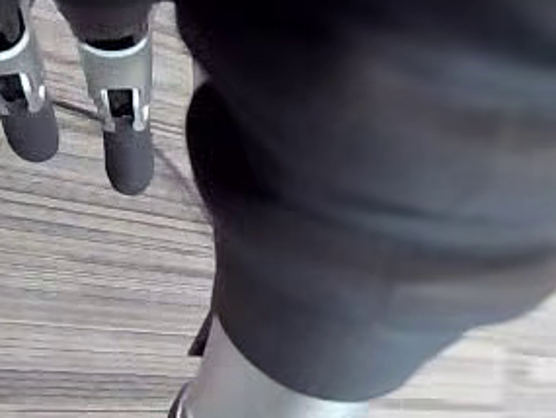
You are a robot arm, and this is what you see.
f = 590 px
Let me know whether pixel (143, 266) is farther from the camera than 34 cm.
yep
Is it more than 4 cm from the camera to pixel (256, 176)?
yep
Pixel (379, 356) closer than pixel (359, 102)?
nope
Pixel (486, 241) or pixel (34, 112), which one's closer?
The nearer one is pixel (486, 241).
What is the depth value of pixel (260, 57)?
I'd estimate 6.6 cm.
